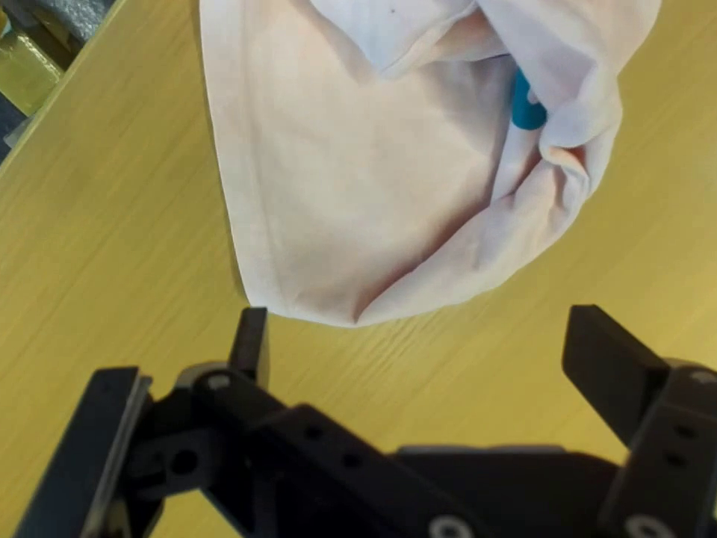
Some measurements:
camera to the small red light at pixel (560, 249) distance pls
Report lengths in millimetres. I can't spot any small red light.
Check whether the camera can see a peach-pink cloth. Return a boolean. true
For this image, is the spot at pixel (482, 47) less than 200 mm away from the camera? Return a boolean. false
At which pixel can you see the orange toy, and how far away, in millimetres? No orange toy in view, so I can't say.
